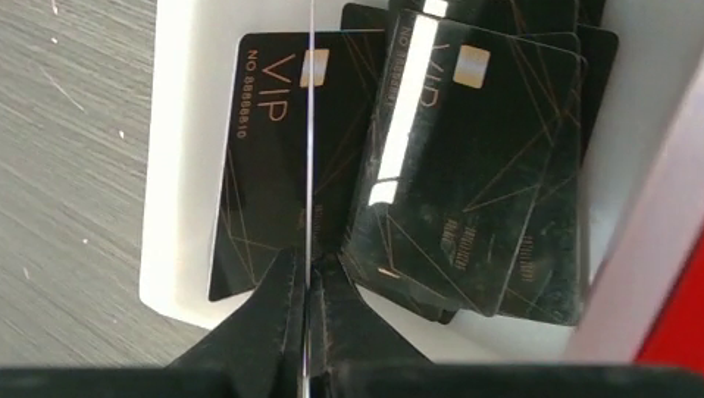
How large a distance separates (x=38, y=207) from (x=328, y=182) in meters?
0.202

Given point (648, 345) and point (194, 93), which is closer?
point (648, 345)

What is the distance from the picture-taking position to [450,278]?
0.682 feet

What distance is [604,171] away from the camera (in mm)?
182

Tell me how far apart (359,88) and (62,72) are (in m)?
0.164

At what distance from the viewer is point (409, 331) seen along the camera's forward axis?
0.229 metres

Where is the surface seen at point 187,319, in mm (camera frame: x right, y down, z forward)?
(-48, 35, 182)

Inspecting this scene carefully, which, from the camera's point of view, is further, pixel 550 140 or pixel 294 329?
pixel 550 140

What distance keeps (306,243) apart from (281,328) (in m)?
0.121

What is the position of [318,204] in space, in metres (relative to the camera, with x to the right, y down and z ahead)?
(-0.011, 0.002, 0.212)

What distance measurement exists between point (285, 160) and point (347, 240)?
0.157ft

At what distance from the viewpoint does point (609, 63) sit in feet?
0.555

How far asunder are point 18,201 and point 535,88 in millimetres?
289

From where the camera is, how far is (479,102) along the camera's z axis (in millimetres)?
185

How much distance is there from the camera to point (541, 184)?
0.184 metres

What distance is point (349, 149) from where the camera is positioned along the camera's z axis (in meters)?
0.211

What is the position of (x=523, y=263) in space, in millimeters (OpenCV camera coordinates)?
(51, 19, 194)

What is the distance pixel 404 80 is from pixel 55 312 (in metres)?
0.268

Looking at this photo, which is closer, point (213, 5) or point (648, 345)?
point (648, 345)

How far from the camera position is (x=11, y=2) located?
0.959ft

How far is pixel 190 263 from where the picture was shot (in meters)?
0.173

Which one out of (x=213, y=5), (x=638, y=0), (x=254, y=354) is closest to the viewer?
(x=254, y=354)

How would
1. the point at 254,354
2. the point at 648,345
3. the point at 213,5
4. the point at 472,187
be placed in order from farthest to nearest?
the point at 472,187, the point at 213,5, the point at 648,345, the point at 254,354
